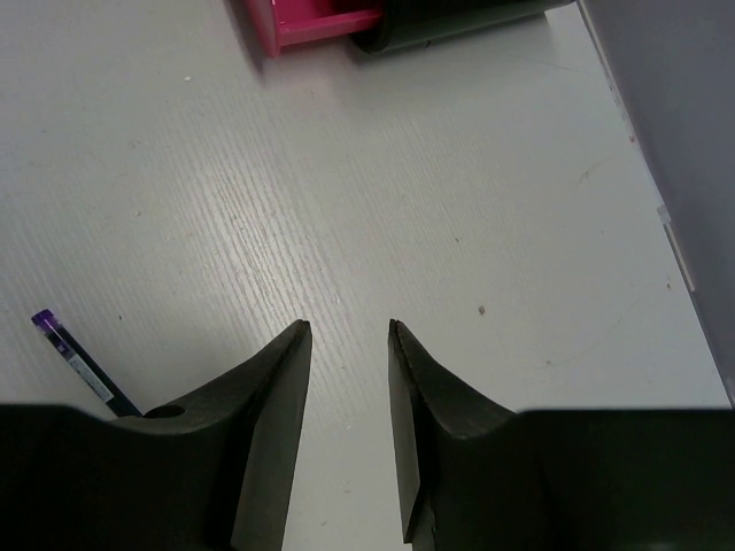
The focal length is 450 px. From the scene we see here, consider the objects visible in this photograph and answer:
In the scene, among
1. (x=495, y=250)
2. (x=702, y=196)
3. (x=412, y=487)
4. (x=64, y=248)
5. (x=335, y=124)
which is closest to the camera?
(x=412, y=487)

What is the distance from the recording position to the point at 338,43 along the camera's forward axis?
31.3cm

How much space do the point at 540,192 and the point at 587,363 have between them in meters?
0.15

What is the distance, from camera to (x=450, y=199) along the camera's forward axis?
334 millimetres

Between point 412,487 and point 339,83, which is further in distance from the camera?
point 339,83

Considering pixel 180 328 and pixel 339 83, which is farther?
pixel 339 83

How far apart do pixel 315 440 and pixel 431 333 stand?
0.349ft

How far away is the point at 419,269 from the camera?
1.048ft

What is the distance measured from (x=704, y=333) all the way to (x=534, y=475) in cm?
49.9

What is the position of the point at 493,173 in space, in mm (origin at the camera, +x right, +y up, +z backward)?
(98, 85, -350)

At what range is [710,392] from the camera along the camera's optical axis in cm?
41.8

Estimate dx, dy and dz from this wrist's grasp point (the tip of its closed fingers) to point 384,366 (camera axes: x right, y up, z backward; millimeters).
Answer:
(17, -40, -154)

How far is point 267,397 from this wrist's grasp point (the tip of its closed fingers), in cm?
6.4

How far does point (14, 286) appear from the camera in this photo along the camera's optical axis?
234 mm

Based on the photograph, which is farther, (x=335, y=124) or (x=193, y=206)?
(x=335, y=124)

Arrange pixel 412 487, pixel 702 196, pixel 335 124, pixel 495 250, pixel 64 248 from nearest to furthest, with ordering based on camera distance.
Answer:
pixel 412 487, pixel 64 248, pixel 335 124, pixel 495 250, pixel 702 196

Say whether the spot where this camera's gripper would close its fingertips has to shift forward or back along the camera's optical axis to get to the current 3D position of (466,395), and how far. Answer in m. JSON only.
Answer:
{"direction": "back", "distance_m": 0.062}

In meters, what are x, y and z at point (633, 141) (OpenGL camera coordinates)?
(0.245, 0.130, -0.411)

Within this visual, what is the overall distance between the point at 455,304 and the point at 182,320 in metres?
0.18

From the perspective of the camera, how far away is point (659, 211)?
1.365 feet

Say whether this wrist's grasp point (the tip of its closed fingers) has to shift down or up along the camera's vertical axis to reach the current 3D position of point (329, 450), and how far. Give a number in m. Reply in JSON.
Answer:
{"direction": "down", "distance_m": 0.090}

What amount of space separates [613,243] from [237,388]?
38.8 cm

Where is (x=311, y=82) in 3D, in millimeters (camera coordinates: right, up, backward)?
(-38, 136, -304)

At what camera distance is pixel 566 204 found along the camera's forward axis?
37.4cm

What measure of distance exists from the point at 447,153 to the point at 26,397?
304 mm

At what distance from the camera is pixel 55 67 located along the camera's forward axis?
25.0 centimetres

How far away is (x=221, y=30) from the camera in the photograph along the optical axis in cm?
28.5
